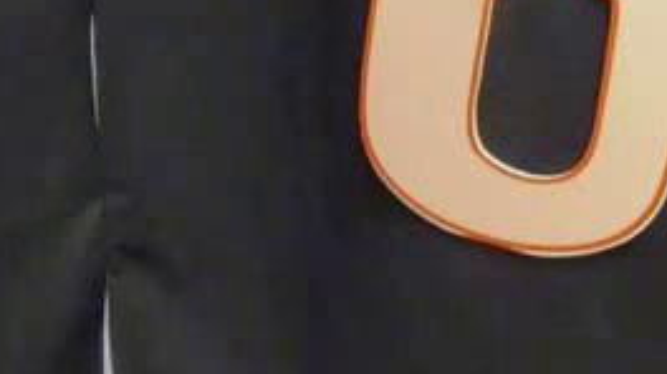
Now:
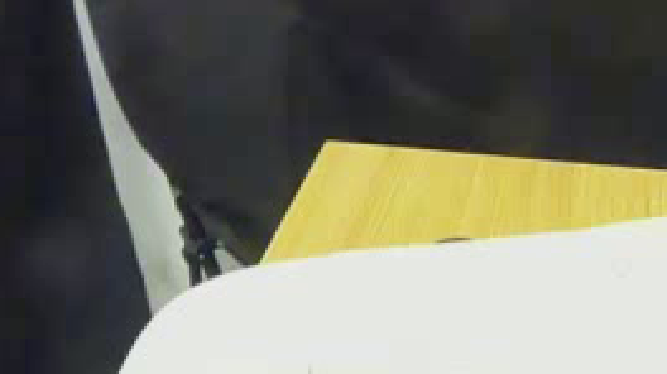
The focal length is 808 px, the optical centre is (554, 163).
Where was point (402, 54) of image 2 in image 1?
out of view
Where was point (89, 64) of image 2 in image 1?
out of view
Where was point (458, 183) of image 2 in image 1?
out of view
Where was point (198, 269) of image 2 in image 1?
out of view
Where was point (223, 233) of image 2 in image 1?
out of view
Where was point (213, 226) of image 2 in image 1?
out of view
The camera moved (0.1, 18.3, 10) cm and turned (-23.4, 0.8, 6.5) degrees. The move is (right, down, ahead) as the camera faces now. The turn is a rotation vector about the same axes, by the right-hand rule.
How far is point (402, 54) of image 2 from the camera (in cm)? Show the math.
In image 1: out of view, so can't triangulate
Estimated depth: about 72.2 cm
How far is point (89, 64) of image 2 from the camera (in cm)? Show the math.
In image 1: out of view, so can't triangulate
Estimated depth: about 76.0 cm
